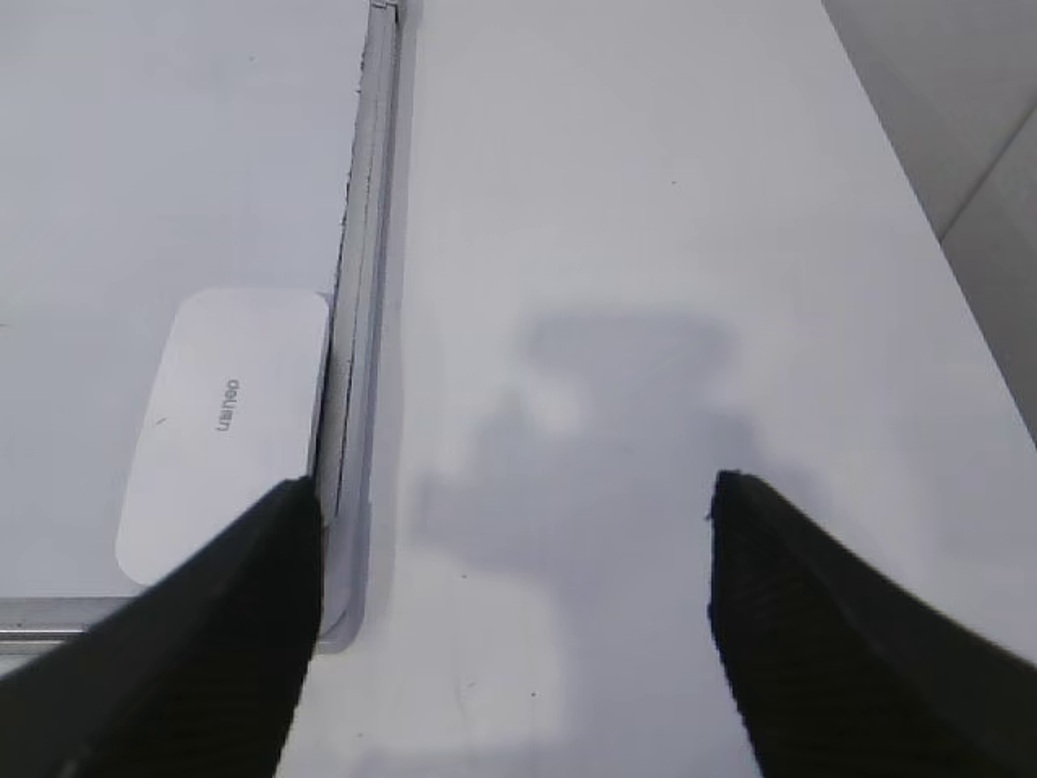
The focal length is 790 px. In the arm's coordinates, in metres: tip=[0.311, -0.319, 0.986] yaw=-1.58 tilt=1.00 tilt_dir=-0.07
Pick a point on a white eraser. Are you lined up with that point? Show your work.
White eraser: at (229, 430)
Going straight down, the gripper lands at: (455, 726)
Gap right in the image: about -0.088 m
Gap up in the image: about 0.095 m
Image right, in the arm's axes = (cos(yaw), sin(yaw)) = (cos(-1.58), sin(-1.58)) = (-0.009, -1.000)
Image up, in the arm's axes = (-sin(yaw), cos(yaw)) = (1.000, -0.009)
Move = gap right * image right + gap up * image up = -0.088 * (-0.009, -1.000) + 0.095 * (1.000, -0.009) = (0.096, 0.087) m
Target = tip + move = (0.311, -0.319) + (0.096, 0.087) = (0.407, -0.232) m
Distance to move = sqrt(0.096^2 + 0.087^2) = 0.130 m
Lined up (within 0.02 m)? 0.130 >= 0.02, so no
